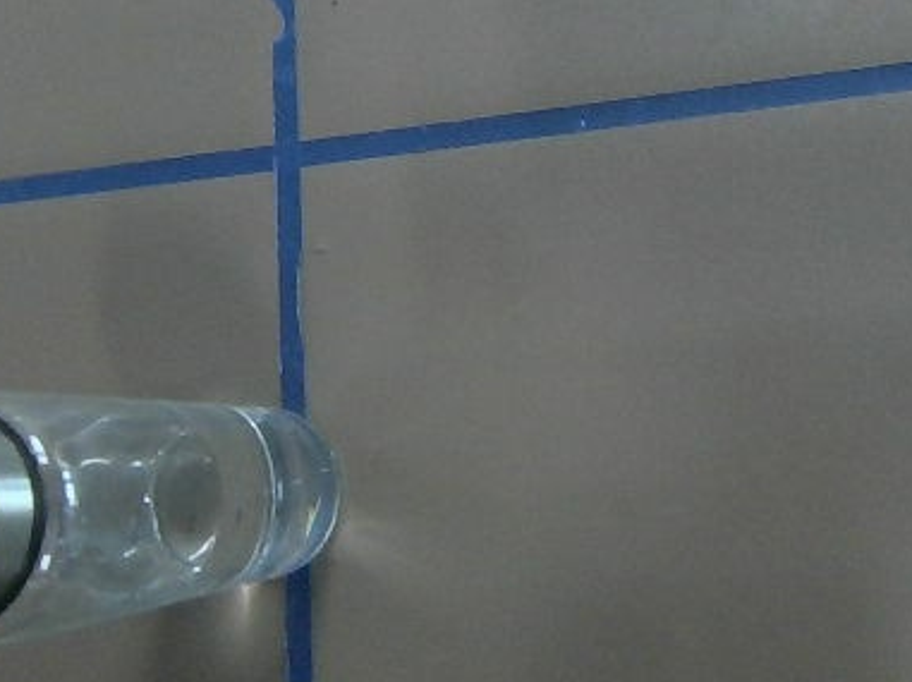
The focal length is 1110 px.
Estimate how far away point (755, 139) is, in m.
0.390
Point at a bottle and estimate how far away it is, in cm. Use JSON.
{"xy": [13, 518], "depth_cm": 24.7}
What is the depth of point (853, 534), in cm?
36.5
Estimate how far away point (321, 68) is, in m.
0.422
